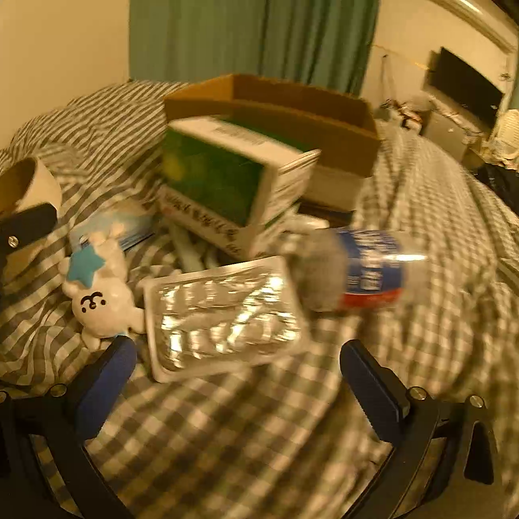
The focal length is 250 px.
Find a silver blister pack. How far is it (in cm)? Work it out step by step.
Position in the image: (229, 317)
Edges: (147, 333), (299, 305)
Span in pixels = sqrt((299 - 147)**2 + (333 - 305)**2) = 155 px
Actual span ~ 9.7 cm
Depth = focal length * actual span / span in pixels = 250 * 9.7 / 155 = 15.6 cm
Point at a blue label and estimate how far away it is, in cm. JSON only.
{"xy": [375, 272], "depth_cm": 14.4}
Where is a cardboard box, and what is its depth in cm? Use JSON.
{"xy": [335, 123], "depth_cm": 17.0}
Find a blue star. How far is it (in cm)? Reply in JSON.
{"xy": [84, 262], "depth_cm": 13.8}
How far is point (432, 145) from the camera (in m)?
0.430
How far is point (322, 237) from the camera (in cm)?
16.4
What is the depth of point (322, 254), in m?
0.159
